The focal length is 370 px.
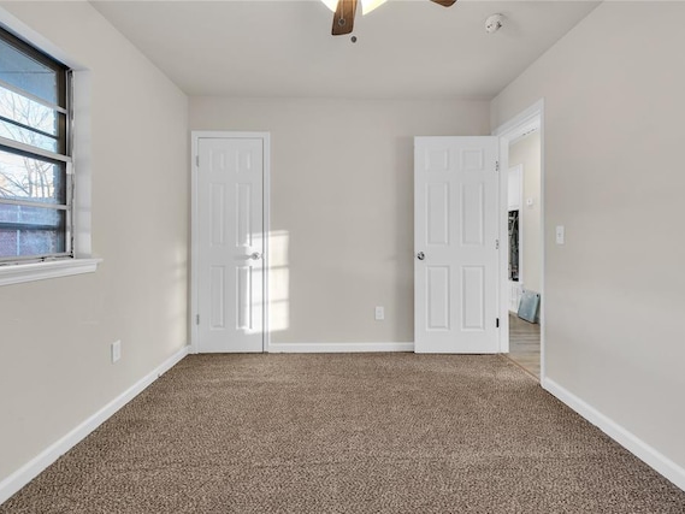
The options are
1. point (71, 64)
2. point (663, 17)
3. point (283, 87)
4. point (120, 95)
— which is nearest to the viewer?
point (663, 17)

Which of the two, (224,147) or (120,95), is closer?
(120,95)

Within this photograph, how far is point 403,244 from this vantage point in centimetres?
346

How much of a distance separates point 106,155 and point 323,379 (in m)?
2.06

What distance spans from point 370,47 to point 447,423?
2.44m

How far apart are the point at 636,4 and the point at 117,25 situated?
9.43ft

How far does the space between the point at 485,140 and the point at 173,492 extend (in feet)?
11.1

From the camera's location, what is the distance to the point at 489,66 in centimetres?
277

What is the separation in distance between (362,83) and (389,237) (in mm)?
1354

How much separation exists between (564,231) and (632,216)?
550 mm

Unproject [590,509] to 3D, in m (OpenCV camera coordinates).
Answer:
(0.98, 1.00, 1.44)

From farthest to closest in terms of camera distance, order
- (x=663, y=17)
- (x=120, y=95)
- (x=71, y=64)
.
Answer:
(x=120, y=95)
(x=71, y=64)
(x=663, y=17)

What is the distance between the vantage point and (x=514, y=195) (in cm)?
518

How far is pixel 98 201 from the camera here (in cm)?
213

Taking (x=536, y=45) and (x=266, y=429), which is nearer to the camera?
(x=266, y=429)

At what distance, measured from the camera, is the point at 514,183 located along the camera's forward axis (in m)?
5.16

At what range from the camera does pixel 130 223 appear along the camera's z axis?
8.02ft

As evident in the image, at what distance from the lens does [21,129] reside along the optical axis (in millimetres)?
1738

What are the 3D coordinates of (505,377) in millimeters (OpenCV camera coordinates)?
(1251, 926, 2806)

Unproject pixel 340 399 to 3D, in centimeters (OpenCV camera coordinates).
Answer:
(-2, 94, 242)

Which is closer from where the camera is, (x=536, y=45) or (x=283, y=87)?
(x=536, y=45)

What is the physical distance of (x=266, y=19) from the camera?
7.20 feet

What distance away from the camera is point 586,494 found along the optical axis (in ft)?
4.99
